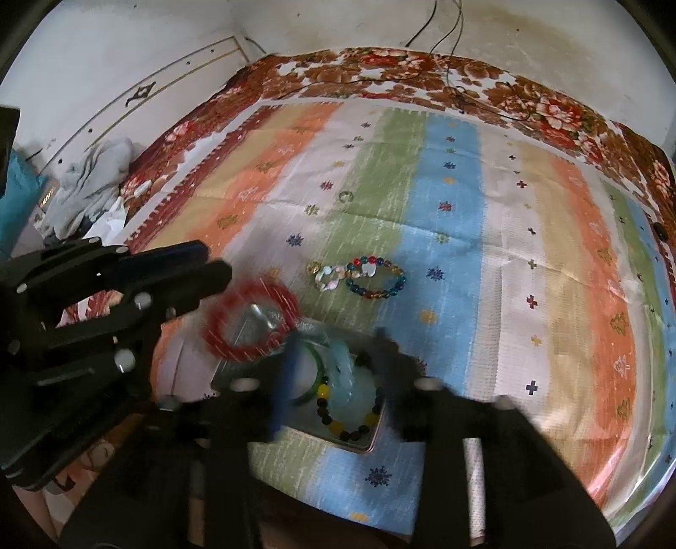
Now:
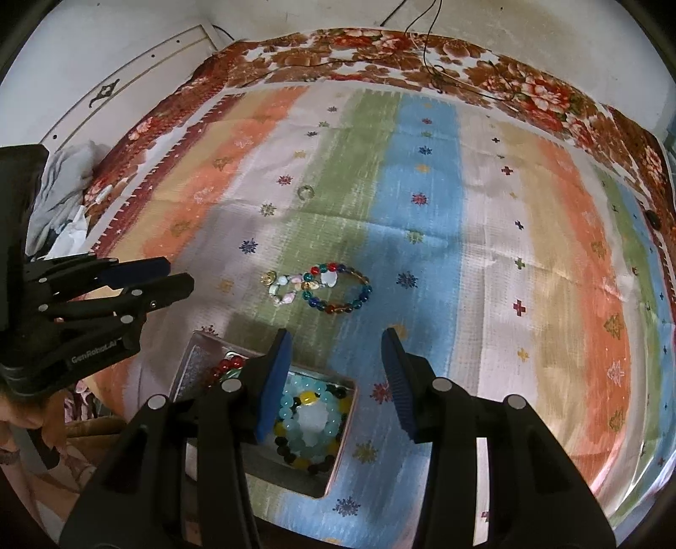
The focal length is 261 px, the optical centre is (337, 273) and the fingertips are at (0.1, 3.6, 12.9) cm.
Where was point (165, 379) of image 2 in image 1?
[207, 355]
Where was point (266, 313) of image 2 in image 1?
[311, 297]
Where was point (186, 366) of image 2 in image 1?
[238, 336]
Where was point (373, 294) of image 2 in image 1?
[407, 284]
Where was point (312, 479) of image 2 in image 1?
[346, 446]
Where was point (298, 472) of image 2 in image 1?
[335, 438]
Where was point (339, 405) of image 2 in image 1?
[374, 381]
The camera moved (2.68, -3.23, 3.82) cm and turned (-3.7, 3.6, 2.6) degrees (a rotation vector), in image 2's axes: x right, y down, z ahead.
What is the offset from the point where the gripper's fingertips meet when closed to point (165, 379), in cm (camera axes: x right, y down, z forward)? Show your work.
Same point in image 1: (207, 355)
Lens distortion: too large to triangulate
Depth by eye ≈ 22.4 cm
Right of the camera ≈ -19.1 cm
Down from the camera ≈ 11.8 cm
Offset = (right, down, depth) - fingertips = (-19.1, 11.8, 22.4) - (0.1, 3.6, 12.9) = (-19.2, 8.2, 9.5) cm
Between the fingers? no
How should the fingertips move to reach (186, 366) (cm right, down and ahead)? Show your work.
Same point in image 1: (238, 336)
Lens distortion: too large to triangulate
Depth by eye ≈ 18.5 cm
Right of the camera ≈ -12.9 cm
Down from the camera ≈ 7.9 cm
Offset = (right, down, depth) - fingertips = (-12.9, 7.9, 18.5) - (0.1, 3.6, 12.9) = (-13.0, 4.3, 5.6) cm
Between the fingers? no
